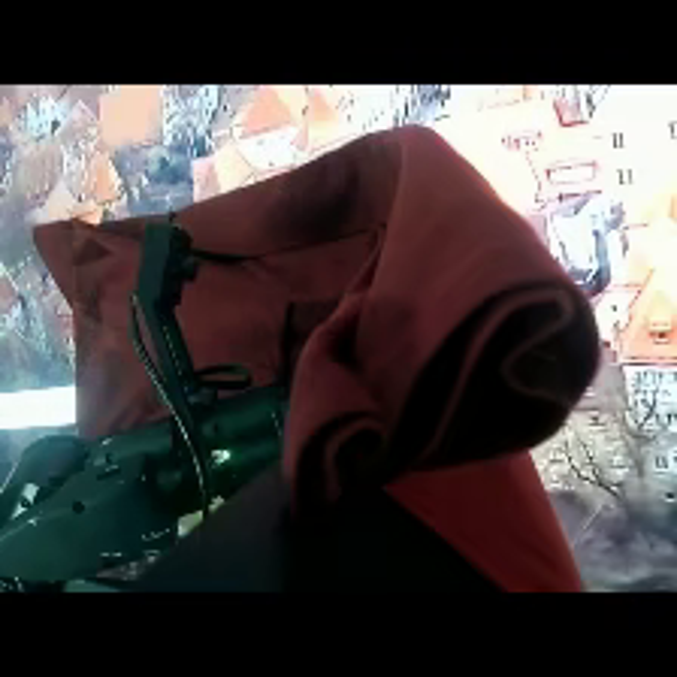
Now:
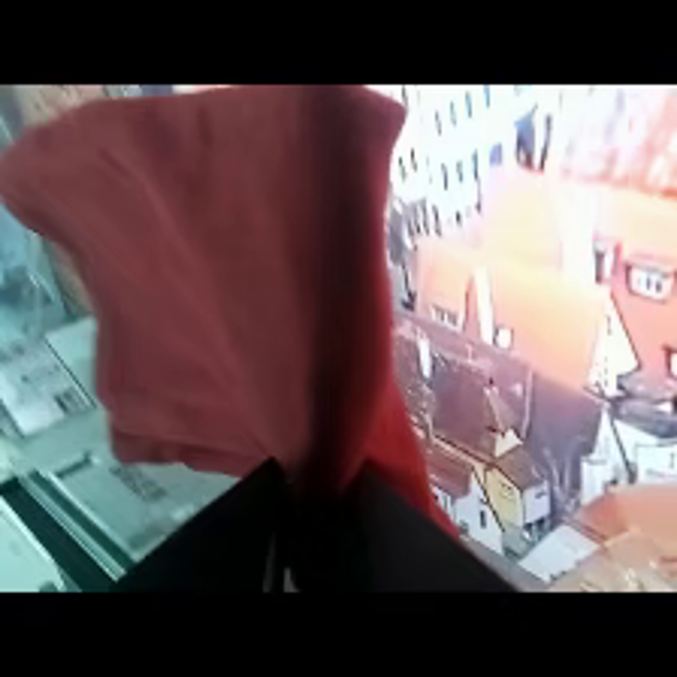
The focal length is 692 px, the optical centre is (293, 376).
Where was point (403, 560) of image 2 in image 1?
on the gripper
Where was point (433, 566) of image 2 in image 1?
on the gripper
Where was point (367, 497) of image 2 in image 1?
on the gripper
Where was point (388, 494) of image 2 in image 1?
on the gripper
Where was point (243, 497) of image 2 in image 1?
on the gripper
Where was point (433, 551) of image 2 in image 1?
on the gripper
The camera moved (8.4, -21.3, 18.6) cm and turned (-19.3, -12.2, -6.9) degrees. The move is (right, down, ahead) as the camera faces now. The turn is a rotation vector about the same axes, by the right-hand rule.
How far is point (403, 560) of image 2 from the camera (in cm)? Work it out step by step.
Match in image 1: it moves with the camera, so can't triangulate
Estimated depth ≈ 10.9 cm
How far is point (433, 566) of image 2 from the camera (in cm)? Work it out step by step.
Match in image 1: it moves with the camera, so can't triangulate
Estimated depth ≈ 10.7 cm
